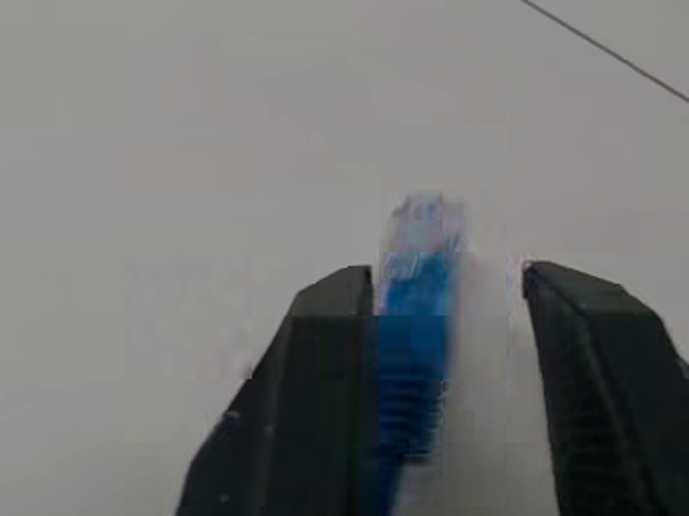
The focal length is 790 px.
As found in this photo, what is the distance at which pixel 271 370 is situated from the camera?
2.95 inches

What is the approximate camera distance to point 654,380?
69 mm

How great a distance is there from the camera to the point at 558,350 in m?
0.08

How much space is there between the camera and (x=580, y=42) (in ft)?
0.59

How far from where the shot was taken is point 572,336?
0.08 m

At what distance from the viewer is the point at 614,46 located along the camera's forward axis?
7.08 inches

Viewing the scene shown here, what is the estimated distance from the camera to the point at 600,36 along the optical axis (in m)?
0.18

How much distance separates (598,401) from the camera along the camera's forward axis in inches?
2.72
